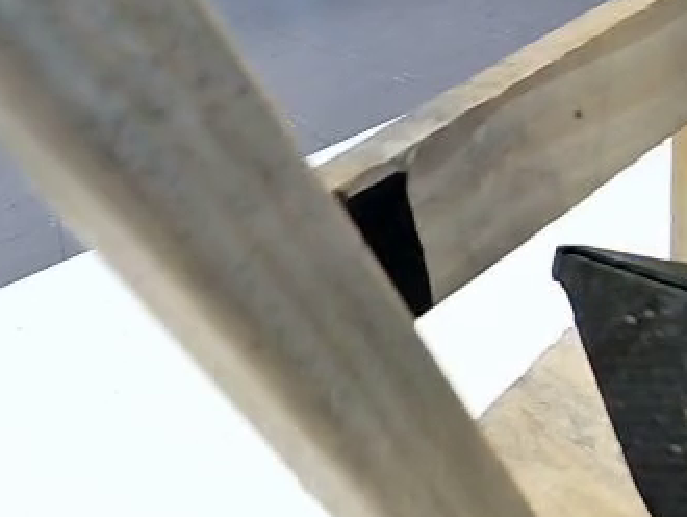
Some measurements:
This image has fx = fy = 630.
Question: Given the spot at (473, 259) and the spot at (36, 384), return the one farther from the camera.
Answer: The spot at (36, 384)

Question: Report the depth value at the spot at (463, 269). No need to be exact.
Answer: Approximately 9 centimetres

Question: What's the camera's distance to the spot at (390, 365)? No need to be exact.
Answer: Approximately 8 centimetres

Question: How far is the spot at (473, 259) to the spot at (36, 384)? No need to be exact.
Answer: Approximately 29 centimetres

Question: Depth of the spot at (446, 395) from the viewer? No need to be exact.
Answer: Approximately 9 centimetres

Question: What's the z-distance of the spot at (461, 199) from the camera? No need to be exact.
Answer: Approximately 9 centimetres

